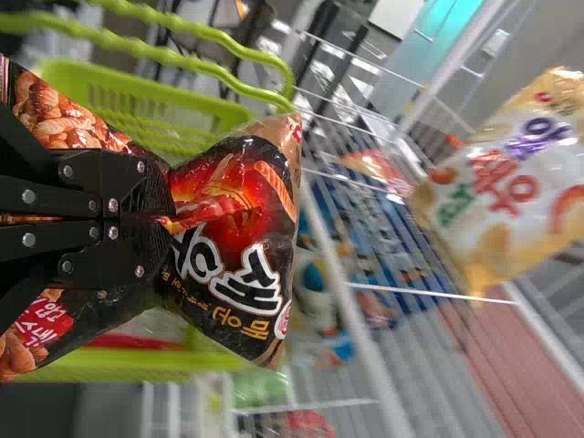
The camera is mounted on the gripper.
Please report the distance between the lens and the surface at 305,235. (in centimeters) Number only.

56.2

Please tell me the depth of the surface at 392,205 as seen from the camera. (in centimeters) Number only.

50.5

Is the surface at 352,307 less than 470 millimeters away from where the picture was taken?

Yes

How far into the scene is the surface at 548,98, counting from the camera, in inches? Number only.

14.9

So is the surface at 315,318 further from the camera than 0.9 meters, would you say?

No

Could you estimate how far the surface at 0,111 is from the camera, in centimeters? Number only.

9.1

